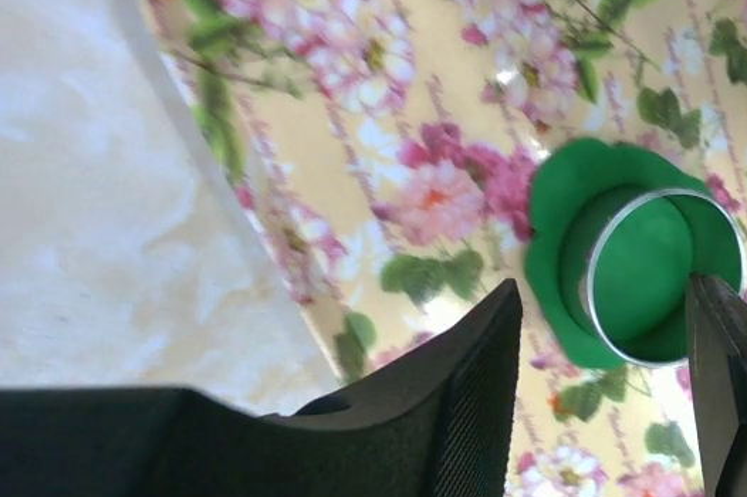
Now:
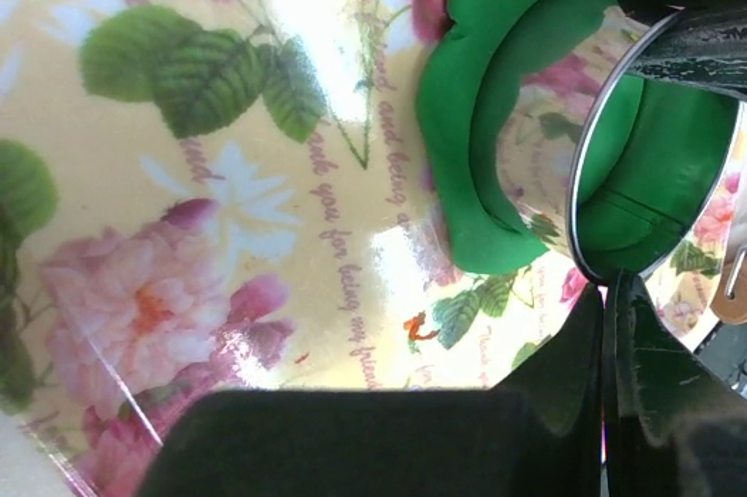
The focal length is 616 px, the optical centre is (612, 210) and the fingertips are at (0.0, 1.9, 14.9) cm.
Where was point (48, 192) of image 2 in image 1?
[374, 332]
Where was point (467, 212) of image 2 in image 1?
[569, 329]
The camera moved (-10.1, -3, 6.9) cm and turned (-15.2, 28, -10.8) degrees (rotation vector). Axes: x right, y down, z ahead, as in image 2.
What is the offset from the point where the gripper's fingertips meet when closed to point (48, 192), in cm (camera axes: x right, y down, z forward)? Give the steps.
In image 1: (374, 332)
Lens distortion: small
With the camera's turn undone = (374, 332) rotated by (15.2, -28, 10.8) degrees = (-106, 77)
Shift in x = -106 − 48 = -154 px
Pixels from centre = -106 − 612 = -718 px
Depth = (focal length × move right − pixels from centre × move ahead) / shift = (616 × (-10.1) − (-718) × 6.9) / (-154) = (-6221.6 − (-4954.2)) / (-154) = -1267.4 / (-154) = 8.2 cm
Right of the camera ≈ -7.7 cm
Down from the camera ≈ -0.2 cm
From the fingertips = (right, down, depth) − fingertips = (-7.7, -0.2, 8.2) − (0.0, 1.9, 14.9) = (-7.7, -2.1, -6.7) cm
Between the fingers? no
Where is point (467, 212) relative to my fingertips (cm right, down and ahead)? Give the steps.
In image 1: (569, 329)
Lens distortion: small
With the camera's turn undone = (569, 329) rotated by (15.2, -28, 10.8) degrees = (220, 124)
Shift in x = 220 − 467 = -247 px
Pixels from centre = 220 − 612 = -392 px
Depth = (focal length × move right − pixels from centre × move ahead) / shift = (616 × (-10.1) − (-392) × 6.9) / (-247) = (-6221.6 − (-2704.8)) / (-247) = -3516.8 / (-247) = 14.2 cm
Right of the camera = (x − centre x) × depth / focal length = (467 − 612) × 14.2 / 616 = -3.3 cm
Down from the camera = (y − centre y) × depth / focal length = (212 − 210) × 14.2 / 616 = 0.0 cm
From the fingertips = (right, down, depth) − fingertips = (-3.3, 0.0, 14.2) − (0.0, 1.9, 14.9) = (-3.3, -1.9, -0.7) cm
Between the fingers? maybe
